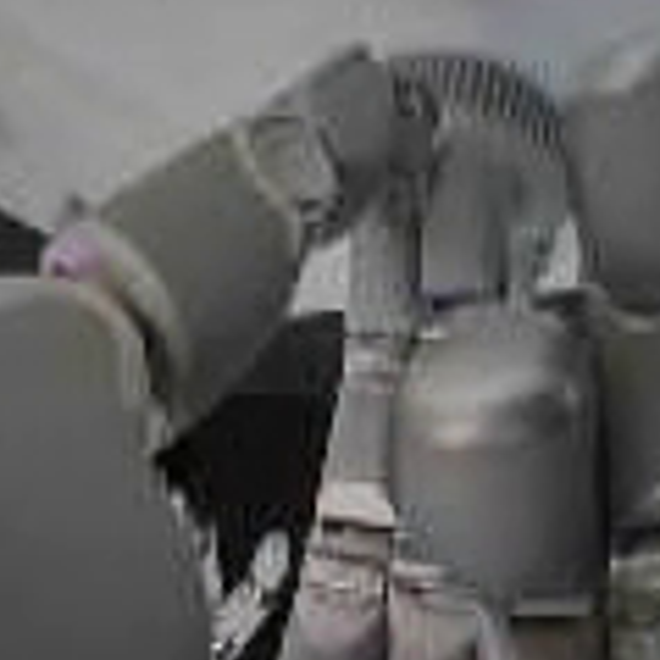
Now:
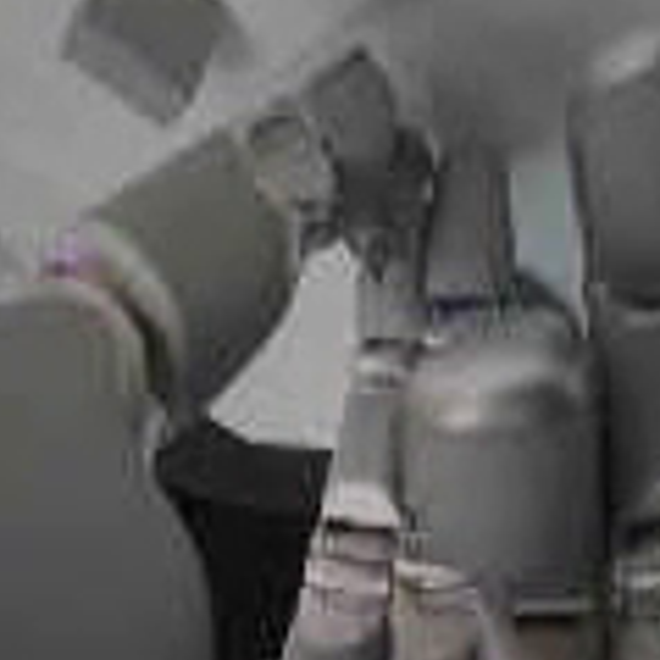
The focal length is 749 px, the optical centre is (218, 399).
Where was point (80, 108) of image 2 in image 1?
out of view
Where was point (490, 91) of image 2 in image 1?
out of view
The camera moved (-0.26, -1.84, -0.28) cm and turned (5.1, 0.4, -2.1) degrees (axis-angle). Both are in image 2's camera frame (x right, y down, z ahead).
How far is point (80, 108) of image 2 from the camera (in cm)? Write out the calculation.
Same point in image 1: out of view, so can't triangulate
Depth by eye: about 17.4 cm
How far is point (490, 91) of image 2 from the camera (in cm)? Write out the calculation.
Same point in image 1: out of view, so can't triangulate
Depth by eye: about 11.8 cm
